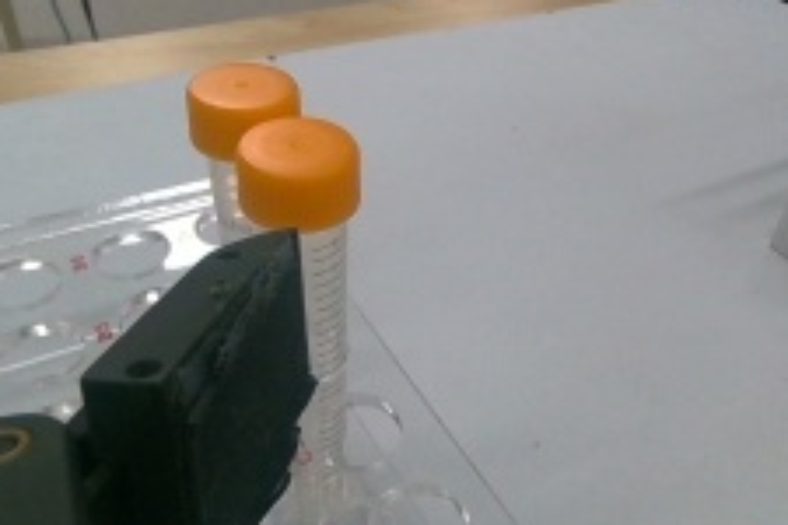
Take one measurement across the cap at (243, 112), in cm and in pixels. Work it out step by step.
Physical size ≈ 2.0 cm
Endpoints: (190, 112), (299, 112)
Size in pixels = 299 - 190 = 109 px
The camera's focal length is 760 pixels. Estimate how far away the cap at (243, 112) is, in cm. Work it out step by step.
Distance = focal length · physical size / size in pixels = 760 · 2.0 / 109 = 13.9 cm
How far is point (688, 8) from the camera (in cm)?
55.7
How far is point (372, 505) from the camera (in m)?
0.138
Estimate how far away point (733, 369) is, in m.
0.275
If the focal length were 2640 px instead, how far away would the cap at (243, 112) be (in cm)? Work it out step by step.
Distance = focal length · physical size / size in pixels = 2640 · 2.0 / 109 = 48.4 cm
